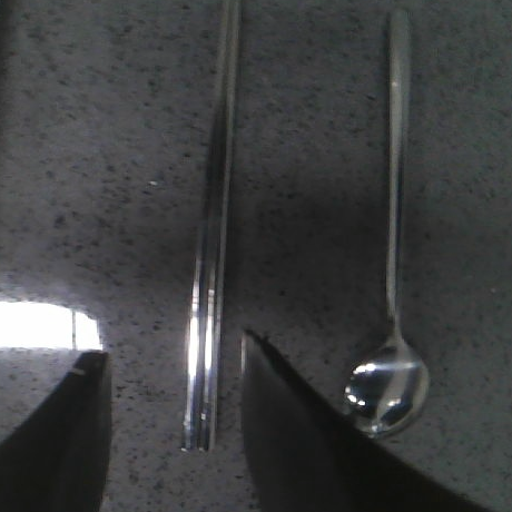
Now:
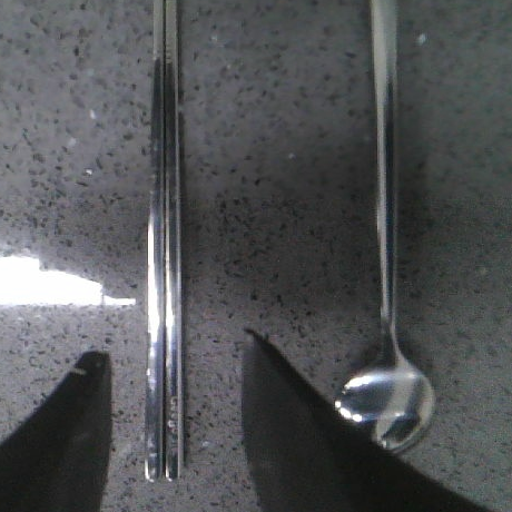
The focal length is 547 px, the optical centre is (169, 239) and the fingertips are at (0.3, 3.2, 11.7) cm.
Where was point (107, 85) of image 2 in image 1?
[174, 112]
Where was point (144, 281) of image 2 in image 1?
[190, 275]
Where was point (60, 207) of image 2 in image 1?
[125, 211]
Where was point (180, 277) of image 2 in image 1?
[222, 274]
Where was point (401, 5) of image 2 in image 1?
[413, 62]
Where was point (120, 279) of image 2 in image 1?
[171, 274]
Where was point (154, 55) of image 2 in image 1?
[215, 90]
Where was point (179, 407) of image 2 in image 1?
[214, 387]
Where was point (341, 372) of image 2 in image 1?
[350, 359]
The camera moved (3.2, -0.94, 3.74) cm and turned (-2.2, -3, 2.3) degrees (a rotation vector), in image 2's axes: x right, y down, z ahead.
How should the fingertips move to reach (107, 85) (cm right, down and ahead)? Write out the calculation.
In image 1: (174, 112)
Lens distortion: small
Corrected for the turn = (174, 112) rotated by (2.2, 3, -2.3) degrees = (197, 89)
Disparity in x = 197 - 107 = 90 px
Pixels from centre = 197 - 169 = 28 px
Depth = (focal length * move right - pixels from centre * move ahead) / disparity = (547 * 3.2 - 28 * 3.74) / 90 = (1750.4 - 104.72) / 90 = 1645.68 / 90 = 18.3 cm
Right of the camera = (x - centre x) * depth / focal length = (107 - 169) * 18.3 / 547 = -2.1 cm
Down from the camera = (y - centre y) * depth / focal length = (85 - 239) * 18.3 / 547 = -5.2 cm
From the fingertips = (right, down, depth) - fingertips = (-2.1, -5.2, 18.3) - (0.3, 3.2, 11.7) = (-2.4, -8.4, 6.6) cm
Is that point where the fingertips would close? no
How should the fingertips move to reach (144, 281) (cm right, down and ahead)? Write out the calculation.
In image 1: (190, 275)
Lens distortion: small
Corrected for the turn = (190, 275) rotated by (2.2, 3, -2.3) degrees = (220, 253)
Disparity in x = 220 - 144 = 76 px
Pixels from centre = 220 - 169 = 51 px
Depth = (focal length * move right - pixels from centre * move ahead) / disparity = (547 * 3.2 - 51 * 3.74) / 76 = (1750.4 - 190.74) / 76 = 1559.66 / 76 = 20.5 cm
Right of the camera = (x - centre x) * depth / focal length = (144 - 169) * 20.5 / 547 = -0.9 cm
Down from the camera = (y - centre y) * depth / focal length = (281 - 239) * 20.5 / 547 = 1.6 cm
From the fingertips = (right, down, depth) - fingertips = (-0.9, 1.6, 20.5) - (0.3, 3.2, 11.7) = (-1.2, -1.6, 8.8) cm
Is that point where the fingertips would close? no
